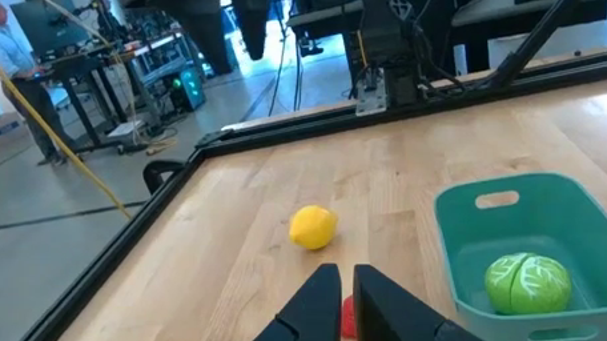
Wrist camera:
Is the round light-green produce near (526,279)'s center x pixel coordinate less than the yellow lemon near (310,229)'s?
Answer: no
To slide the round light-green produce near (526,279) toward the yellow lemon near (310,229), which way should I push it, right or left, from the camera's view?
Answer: left
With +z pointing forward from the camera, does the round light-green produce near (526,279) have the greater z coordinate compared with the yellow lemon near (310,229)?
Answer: no
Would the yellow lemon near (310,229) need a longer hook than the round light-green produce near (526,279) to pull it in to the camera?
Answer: yes
